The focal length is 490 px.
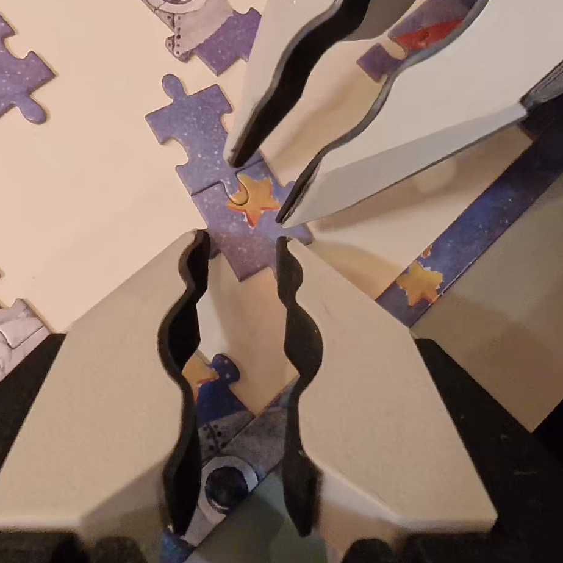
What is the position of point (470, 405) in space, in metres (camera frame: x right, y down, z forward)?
(0.030, 0.021, 0.083)

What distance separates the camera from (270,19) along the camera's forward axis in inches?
4.74

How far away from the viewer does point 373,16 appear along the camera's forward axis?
5.82 inches

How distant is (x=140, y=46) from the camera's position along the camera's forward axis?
166mm

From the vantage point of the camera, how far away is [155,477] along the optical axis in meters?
0.067

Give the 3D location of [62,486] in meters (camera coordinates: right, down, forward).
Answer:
(-0.031, 0.028, 0.065)

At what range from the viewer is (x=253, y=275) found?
0.156 m

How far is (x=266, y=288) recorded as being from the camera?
15.6 centimetres

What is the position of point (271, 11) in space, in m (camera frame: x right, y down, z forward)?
(-0.003, -0.065, 0.120)

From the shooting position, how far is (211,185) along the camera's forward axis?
15.9 cm

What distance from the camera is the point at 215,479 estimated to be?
0.141 meters

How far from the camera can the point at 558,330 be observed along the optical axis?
16.8 cm
